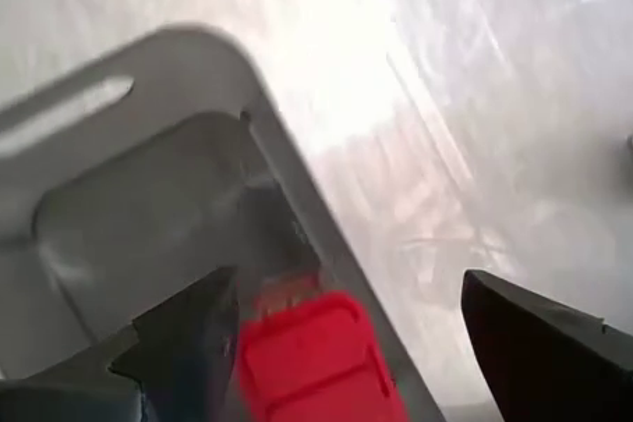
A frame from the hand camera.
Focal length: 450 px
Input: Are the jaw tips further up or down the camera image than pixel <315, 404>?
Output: Up
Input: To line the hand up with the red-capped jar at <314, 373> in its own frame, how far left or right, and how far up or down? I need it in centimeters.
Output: 1.1 centimeters left / 5.0 centimeters down
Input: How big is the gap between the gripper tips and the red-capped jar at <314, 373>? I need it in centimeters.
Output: Roughly 5.7 centimeters
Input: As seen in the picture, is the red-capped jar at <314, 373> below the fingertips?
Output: Yes
